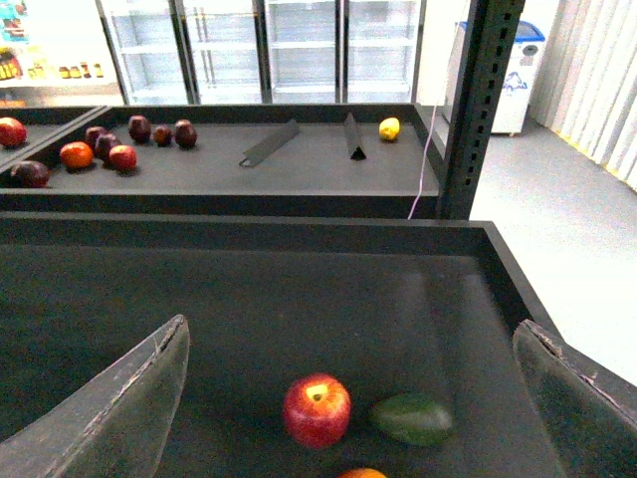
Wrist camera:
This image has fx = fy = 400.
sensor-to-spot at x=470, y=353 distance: 24 inches
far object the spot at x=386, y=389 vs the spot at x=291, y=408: The spot at x=386, y=389
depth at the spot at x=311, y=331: 25 inches
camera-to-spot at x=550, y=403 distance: 3 inches
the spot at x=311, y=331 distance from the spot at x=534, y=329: 22 inches
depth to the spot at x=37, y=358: 24 inches
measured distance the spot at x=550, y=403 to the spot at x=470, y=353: 22 inches
